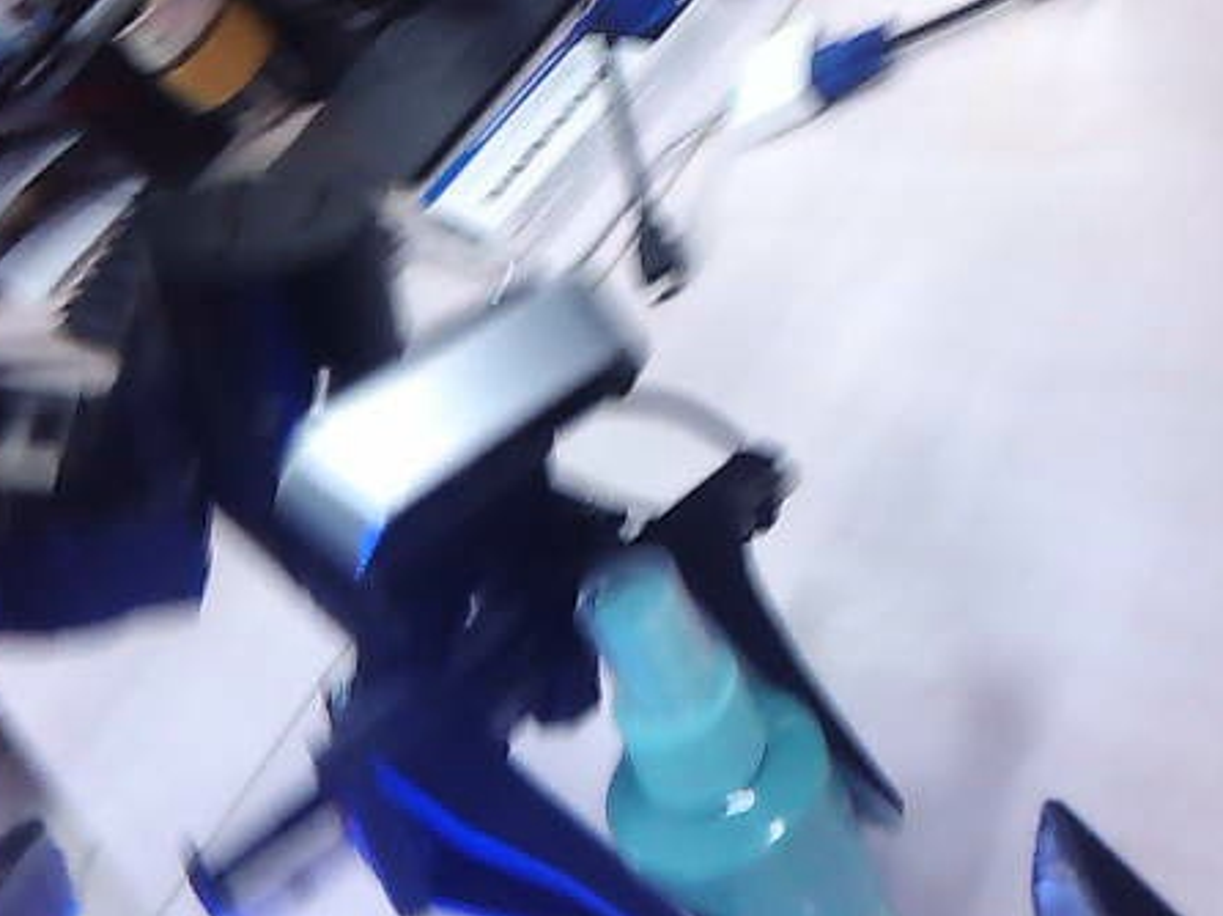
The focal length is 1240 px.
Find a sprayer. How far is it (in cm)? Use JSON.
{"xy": [758, 843], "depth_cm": 24.1}
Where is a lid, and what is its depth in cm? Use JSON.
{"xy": [656, 637], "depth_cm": 23.8}
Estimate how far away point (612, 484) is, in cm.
47.9
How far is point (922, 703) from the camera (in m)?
0.342
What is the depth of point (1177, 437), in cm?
34.7
